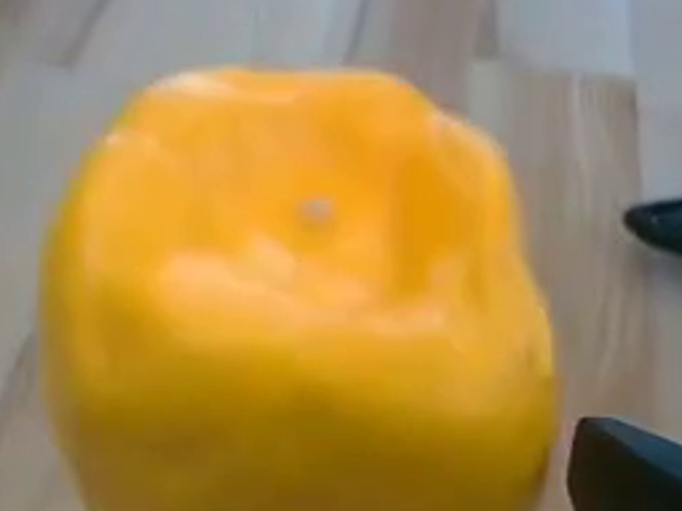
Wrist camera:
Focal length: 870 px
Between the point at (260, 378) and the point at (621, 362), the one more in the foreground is the point at (260, 378).
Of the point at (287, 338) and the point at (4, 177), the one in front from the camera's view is the point at (287, 338).
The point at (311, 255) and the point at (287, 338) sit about 0.015 meters from each other.
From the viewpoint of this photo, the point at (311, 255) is 0.106 meters away.
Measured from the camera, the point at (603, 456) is 0.104 meters away.
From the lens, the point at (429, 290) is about 0.104 meters away.
